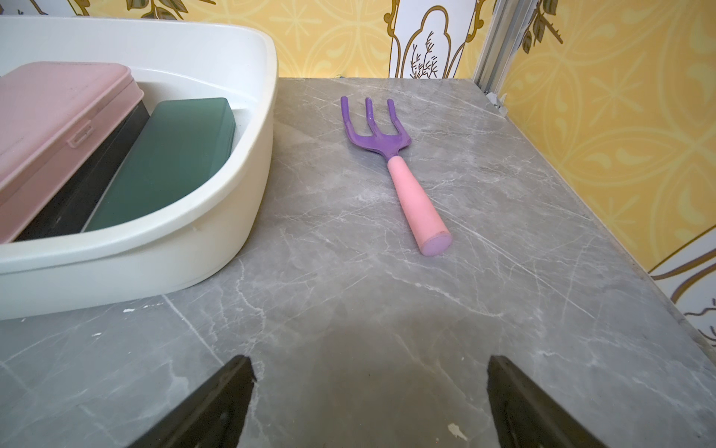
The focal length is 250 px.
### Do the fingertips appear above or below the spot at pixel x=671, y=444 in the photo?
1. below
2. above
2

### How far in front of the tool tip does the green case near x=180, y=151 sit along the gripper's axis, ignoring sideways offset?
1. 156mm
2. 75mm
1

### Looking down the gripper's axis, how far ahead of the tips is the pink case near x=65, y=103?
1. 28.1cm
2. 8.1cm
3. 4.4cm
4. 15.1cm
4

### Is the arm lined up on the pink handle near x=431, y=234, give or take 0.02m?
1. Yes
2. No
2

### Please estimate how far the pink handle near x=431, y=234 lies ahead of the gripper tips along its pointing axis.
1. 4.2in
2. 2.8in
1

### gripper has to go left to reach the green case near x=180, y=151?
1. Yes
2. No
1

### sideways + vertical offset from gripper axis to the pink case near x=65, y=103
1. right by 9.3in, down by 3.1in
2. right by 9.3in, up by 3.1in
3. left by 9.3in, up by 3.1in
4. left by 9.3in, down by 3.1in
3

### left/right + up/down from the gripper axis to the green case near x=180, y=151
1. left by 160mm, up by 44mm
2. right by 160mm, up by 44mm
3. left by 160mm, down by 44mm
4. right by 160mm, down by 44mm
1

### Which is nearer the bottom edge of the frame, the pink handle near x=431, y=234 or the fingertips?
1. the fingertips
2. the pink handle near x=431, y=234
1

